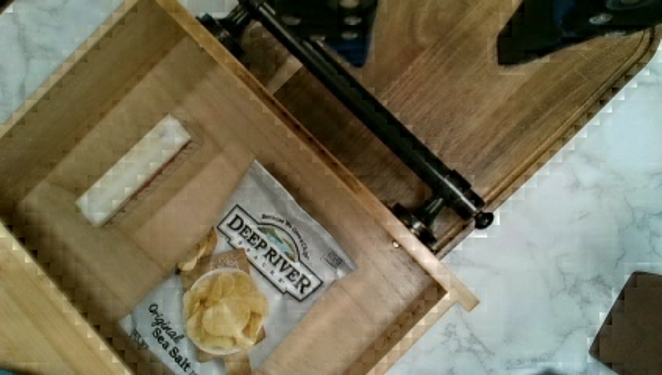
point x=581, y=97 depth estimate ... 0.437 m
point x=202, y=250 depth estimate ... 0.412 m
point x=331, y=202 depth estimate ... 0.438 m
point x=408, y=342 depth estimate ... 0.350 m
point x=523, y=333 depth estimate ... 0.441 m
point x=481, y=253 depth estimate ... 0.450 m
